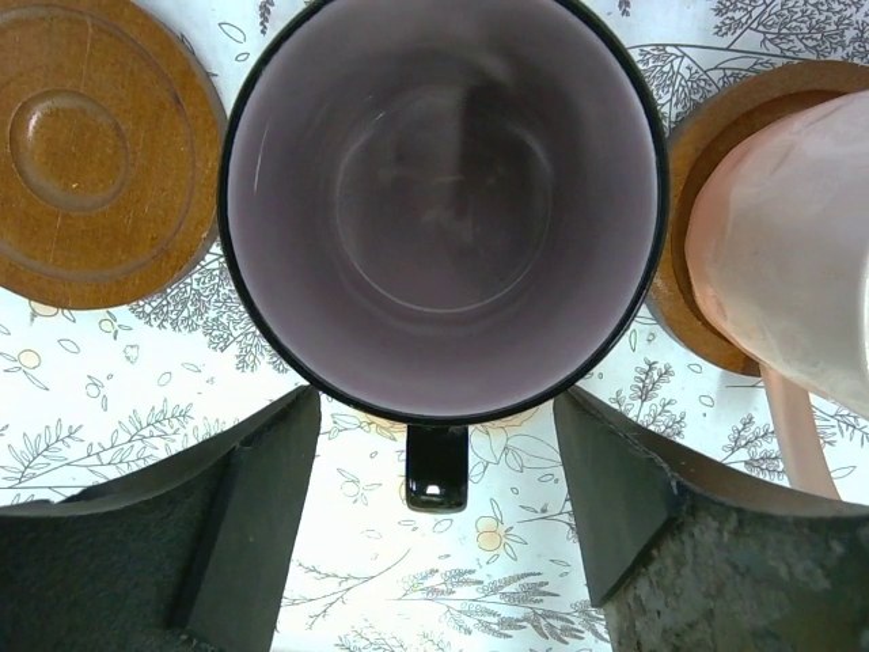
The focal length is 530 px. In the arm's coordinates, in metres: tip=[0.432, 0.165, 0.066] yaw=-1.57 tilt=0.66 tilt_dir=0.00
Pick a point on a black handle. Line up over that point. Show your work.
Black handle: at (436, 469)
Going straight down, the gripper lands at: (436, 398)
Gap right in the image: about 0.000 m
Gap up in the image: about -0.009 m
Image right, in the arm's axes = (cos(yaw), sin(yaw)) = (cos(-1.57), sin(-1.57)) = (0.001, -1.000)
Image up, in the arm's axes = (-sin(yaw), cos(yaw)) = (1.000, 0.001)
Move = gap right * image right + gap up * image up = 0.000 * (0.001, -1.000) + (-0.009) * (1.000, 0.001) = (-0.009, 0.000) m
New position = tip + move = (0.432, 0.165) + (-0.009, 0.000) = (0.423, 0.165) m
Length of the move = sqrt((-0.009)^2 + 0.000^2) = 0.009 m
Already lined up (within 0.02 m)? 0.009 < 0.02, so yes
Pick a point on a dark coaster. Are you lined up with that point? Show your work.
Dark coaster: at (685, 178)
Going straight down, the gripper lands at: (436, 398)
Gap right in the image: about 0.084 m
Gap up in the image: about 0.063 m
Image right, in the arm's axes = (cos(yaw), sin(yaw)) = (cos(-1.57), sin(-1.57)) = (0.001, -1.000)
Image up, in the arm's axes = (-sin(yaw), cos(yaw)) = (1.000, 0.001)
Move = gap right * image right + gap up * image up = 0.084 * (0.001, -1.000) + 0.063 * (1.000, 0.001) = (0.063, -0.084) m
New position = tip + move = (0.432, 0.165) + (0.063, -0.084) = (0.495, 0.081) m
Length of the move = sqrt(0.063^2 + (-0.084)^2) = 0.105 m
Lined up (within 0.02 m)? 0.105 >= 0.02, so no
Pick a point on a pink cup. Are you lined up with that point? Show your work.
Pink cup: at (788, 258)
Going straight down, the gripper lands at: (436, 398)
Gap right in the image: about 0.083 m
Gap up in the image: about 0.040 m
Image right, in the arm's axes = (cos(yaw), sin(yaw)) = (cos(-1.57), sin(-1.57)) = (0.001, -1.000)
Image up, in the arm's axes = (-sin(yaw), cos(yaw)) = (1.000, 0.001)
Move = gap right * image right + gap up * image up = 0.083 * (0.001, -1.000) + 0.040 * (1.000, 0.001) = (0.040, -0.083) m
New position = tip + move = (0.432, 0.165) + (0.040, -0.083) = (0.472, 0.082) m
Length of the move = sqrt(0.040^2 + (-0.083)^2) = 0.092 m
Lined up (within 0.02 m)? 0.092 >= 0.02, so no
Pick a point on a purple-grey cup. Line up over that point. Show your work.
Purple-grey cup: at (441, 204)
Going straight down, the gripper lands at: (436, 398)
Gap right in the image: about 0.001 m
Gap up in the image: about 0.054 m
Image right, in the arm's axes = (cos(yaw), sin(yaw)) = (cos(-1.57), sin(-1.57)) = (0.001, -1.000)
Image up, in the arm's axes = (-sin(yaw), cos(yaw)) = (1.000, 0.001)
Move = gap right * image right + gap up * image up = 0.001 * (0.001, -1.000) + 0.054 * (1.000, 0.001) = (0.054, -0.001) m
New position = tip + move = (0.432, 0.165) + (0.054, -0.001) = (0.486, 0.164) m
Length of the move = sqrt(0.054^2 + (-0.001)^2) = 0.054 m
Already lined up (within 0.02 m)? 0.054 >= 0.02, so no
